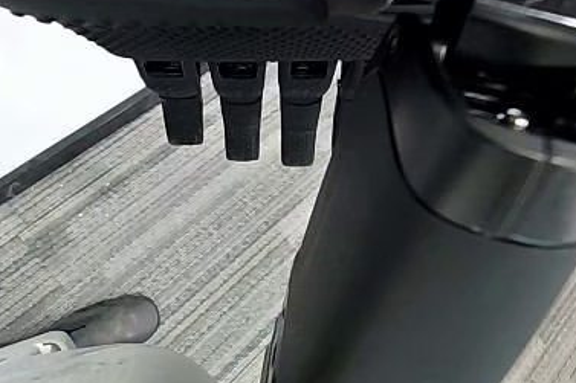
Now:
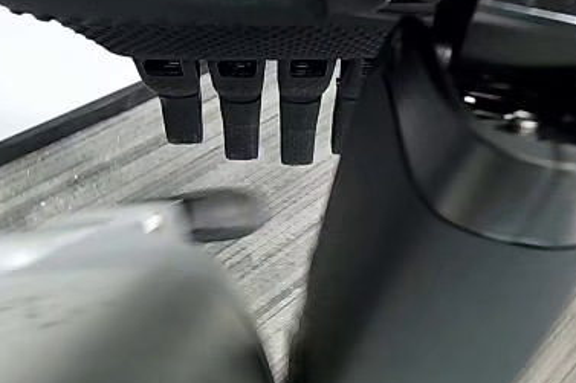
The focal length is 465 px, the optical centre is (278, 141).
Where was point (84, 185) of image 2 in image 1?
[117, 191]
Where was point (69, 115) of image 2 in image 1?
[94, 123]
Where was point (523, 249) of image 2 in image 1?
on the gripper
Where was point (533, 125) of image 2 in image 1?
on the gripper
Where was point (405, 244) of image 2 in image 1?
on the gripper
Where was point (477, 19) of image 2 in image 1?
on the gripper
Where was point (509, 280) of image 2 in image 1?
on the gripper
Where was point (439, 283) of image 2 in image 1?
on the gripper
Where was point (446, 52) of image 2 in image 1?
on the gripper
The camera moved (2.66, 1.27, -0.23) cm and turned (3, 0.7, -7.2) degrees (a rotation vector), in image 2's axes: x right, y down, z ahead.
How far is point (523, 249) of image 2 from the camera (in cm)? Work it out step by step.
Match in image 1: it moves with the camera, so can't triangulate
Depth by eye ≈ 5.7 cm
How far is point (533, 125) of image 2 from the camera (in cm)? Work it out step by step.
Match in image 1: it moves with the camera, so can't triangulate
Depth by eye ≈ 6.1 cm
